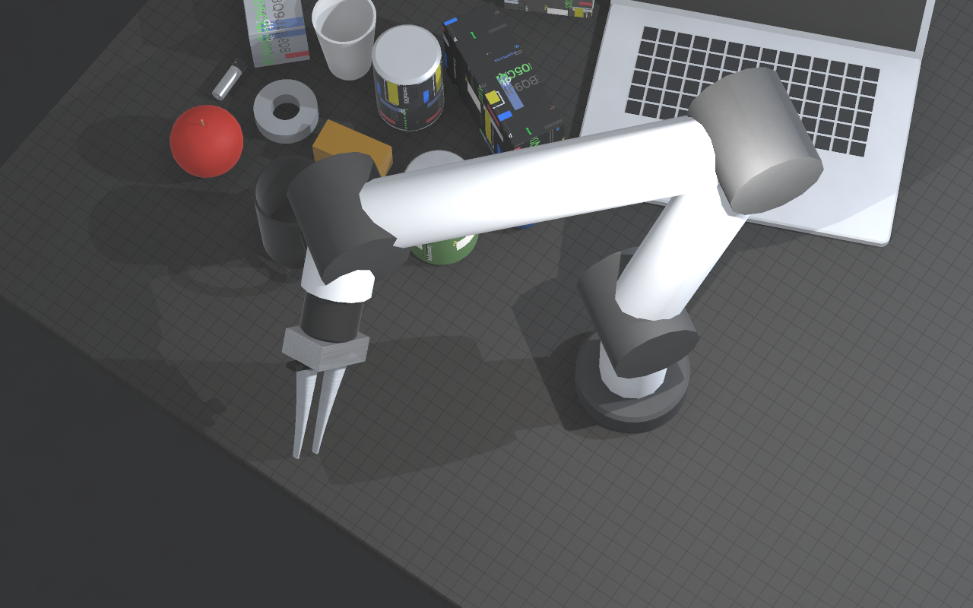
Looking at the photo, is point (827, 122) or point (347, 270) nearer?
point (347, 270)

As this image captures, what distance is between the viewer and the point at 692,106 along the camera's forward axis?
236.8cm

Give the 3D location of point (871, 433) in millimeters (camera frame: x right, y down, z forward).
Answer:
(398, 134, 2740)

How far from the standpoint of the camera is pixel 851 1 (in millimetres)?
2878

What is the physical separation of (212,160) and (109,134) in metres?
0.147

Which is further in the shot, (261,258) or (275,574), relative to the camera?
(275,574)

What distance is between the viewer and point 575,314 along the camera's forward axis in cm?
280.2

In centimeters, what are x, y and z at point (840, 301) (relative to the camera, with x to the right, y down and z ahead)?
(37.4, -0.3, 280.3)

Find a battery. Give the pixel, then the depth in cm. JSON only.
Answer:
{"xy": [229, 79], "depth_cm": 291.3}

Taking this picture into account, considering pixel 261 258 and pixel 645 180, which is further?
pixel 261 258

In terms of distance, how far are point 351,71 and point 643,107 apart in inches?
12.67

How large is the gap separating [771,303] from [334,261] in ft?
1.817

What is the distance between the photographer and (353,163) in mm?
2507

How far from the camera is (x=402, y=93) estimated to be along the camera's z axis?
281.9 cm

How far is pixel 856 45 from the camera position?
2917 mm

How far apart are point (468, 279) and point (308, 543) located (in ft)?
3.005

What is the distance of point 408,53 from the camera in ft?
9.226

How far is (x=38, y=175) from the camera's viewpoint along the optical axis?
2883 millimetres
